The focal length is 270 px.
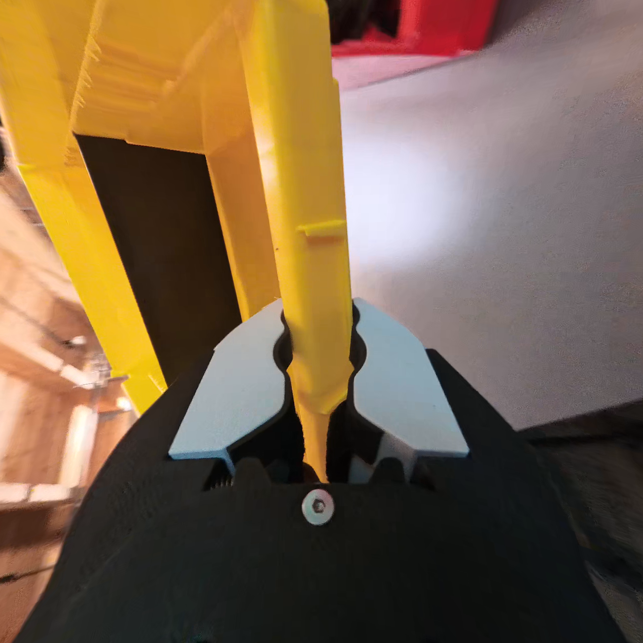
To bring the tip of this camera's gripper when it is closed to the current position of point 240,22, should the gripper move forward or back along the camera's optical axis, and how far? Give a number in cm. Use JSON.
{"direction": "back", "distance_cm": 6.3}

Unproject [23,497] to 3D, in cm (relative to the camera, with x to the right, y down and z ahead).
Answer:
(-269.2, 159.5, 244.0)

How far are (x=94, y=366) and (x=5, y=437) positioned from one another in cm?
164.6

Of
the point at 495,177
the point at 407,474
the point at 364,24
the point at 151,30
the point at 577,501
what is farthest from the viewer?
the point at 577,501

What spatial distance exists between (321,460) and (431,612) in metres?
0.089

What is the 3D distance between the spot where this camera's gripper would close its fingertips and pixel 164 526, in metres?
0.110

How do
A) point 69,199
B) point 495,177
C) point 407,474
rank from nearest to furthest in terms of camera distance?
1. point 407,474
2. point 495,177
3. point 69,199

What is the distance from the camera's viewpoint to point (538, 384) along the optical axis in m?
0.133

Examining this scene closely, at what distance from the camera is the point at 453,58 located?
157 millimetres

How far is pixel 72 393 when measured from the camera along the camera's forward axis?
11.562 ft

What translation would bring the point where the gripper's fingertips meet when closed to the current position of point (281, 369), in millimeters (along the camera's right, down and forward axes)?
(-13, 26, -55)

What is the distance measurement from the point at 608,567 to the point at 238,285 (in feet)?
3.980

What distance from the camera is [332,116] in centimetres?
9.2

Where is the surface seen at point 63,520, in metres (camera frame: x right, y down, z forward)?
(-3.134, 2.415, 3.272)

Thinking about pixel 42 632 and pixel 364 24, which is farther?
pixel 364 24

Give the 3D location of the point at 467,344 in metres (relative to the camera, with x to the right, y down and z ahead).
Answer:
(0.094, 0.015, 0.175)

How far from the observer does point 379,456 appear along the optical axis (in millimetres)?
69

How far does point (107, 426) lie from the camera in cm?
427.4

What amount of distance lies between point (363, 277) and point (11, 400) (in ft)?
14.018

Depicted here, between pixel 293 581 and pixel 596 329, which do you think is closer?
pixel 293 581

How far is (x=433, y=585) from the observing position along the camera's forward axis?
0.041 metres

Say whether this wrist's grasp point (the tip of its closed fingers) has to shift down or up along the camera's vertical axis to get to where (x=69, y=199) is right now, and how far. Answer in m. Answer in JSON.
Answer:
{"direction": "up", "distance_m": 0.098}

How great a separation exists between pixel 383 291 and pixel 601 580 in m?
1.126

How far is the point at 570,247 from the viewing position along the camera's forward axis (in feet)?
0.368

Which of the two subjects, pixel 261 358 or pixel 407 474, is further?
pixel 261 358

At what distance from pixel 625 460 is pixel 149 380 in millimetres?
1070

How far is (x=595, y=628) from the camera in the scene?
4.0cm
